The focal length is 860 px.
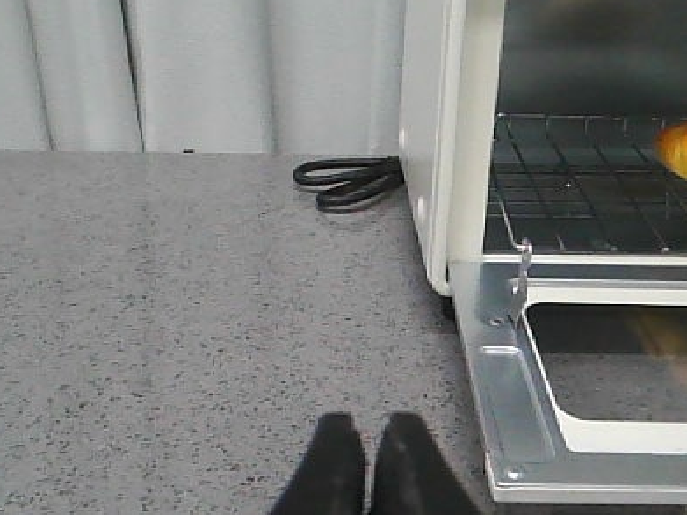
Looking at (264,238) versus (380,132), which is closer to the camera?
(264,238)

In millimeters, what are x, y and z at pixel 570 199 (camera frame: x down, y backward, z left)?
(-37, -553, -146)

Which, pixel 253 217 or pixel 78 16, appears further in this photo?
pixel 78 16

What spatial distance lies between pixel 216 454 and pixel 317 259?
191mm

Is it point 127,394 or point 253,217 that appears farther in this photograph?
point 253,217

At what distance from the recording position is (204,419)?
0.40 metres

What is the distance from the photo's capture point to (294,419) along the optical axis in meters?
0.40

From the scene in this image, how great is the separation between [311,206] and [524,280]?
0.759ft

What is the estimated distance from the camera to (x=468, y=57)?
39.0cm

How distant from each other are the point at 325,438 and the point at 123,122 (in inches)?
24.84

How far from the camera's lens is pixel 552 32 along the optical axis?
0.55 m

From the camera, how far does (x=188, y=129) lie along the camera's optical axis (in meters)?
0.70

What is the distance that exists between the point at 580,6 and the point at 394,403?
11.63 inches

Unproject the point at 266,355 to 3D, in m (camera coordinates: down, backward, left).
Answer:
(0.050, -0.443, 0.039)

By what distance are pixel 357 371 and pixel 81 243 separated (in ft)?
0.74

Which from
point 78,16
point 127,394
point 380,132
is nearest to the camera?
point 127,394

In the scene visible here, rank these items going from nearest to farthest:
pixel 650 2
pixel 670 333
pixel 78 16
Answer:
pixel 670 333 → pixel 650 2 → pixel 78 16

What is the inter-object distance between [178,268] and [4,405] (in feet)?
0.48

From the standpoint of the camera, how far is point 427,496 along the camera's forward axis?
89 millimetres

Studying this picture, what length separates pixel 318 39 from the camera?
679 millimetres

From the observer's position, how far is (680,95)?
1.929 feet

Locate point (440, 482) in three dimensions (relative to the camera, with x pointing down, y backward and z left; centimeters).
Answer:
(2.4, -9.2, -1.0)

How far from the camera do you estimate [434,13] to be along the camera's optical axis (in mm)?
425
